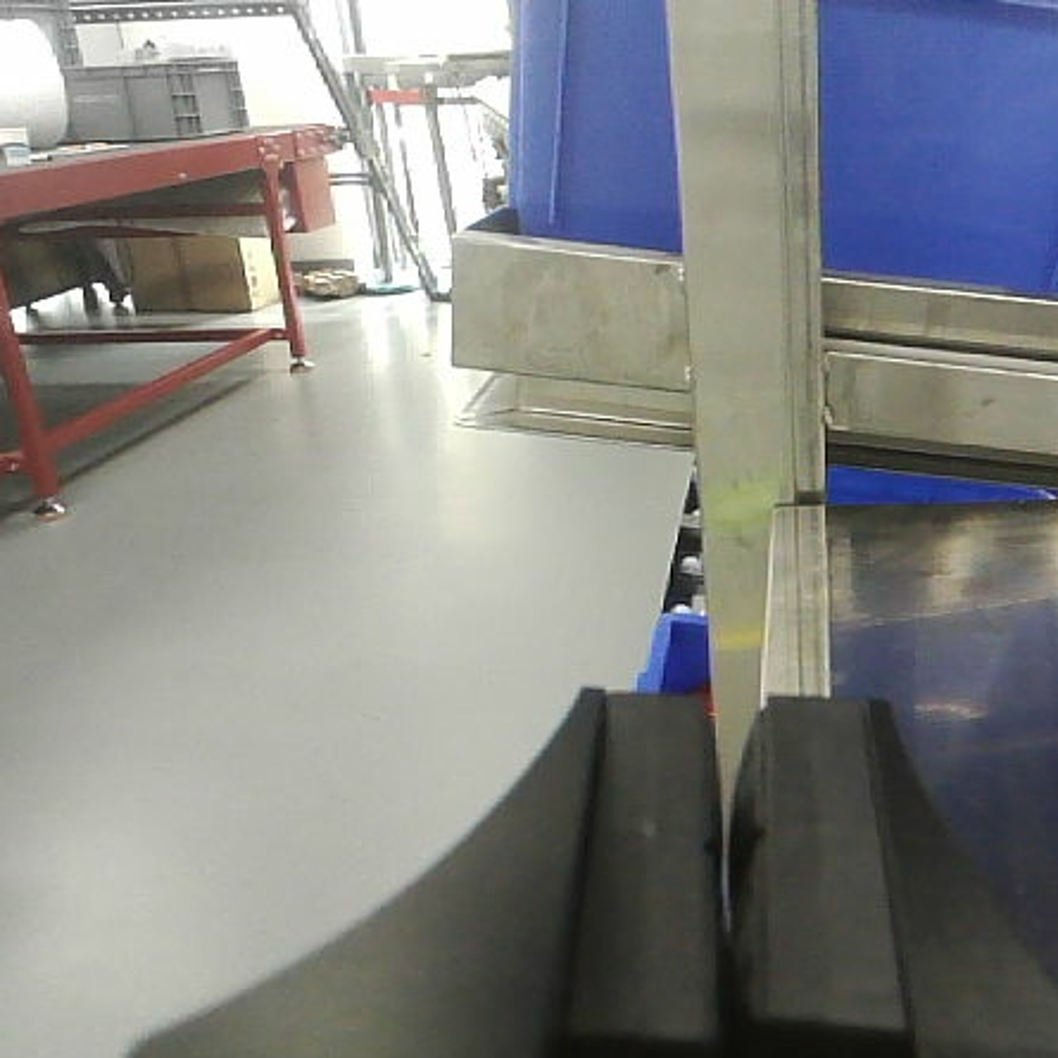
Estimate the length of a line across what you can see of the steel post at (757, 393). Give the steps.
Real size ~ 6.2 cm
Opposite edges: (693, 398), (821, 390)
Apparent size = sqrt((821 - 693)**2 + (398 - 390)**2) = 128 px
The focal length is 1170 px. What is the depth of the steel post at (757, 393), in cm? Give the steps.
Depth = focal length * real size / apparent size = 1170 * 6.2 / 128 = 56.7 cm
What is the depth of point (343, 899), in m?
1.47
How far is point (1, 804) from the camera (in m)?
1.55
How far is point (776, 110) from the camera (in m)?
0.52
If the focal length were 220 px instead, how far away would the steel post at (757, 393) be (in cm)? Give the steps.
Depth = focal length * real size / apparent size = 220 * 6.2 / 128 = 10.7 cm
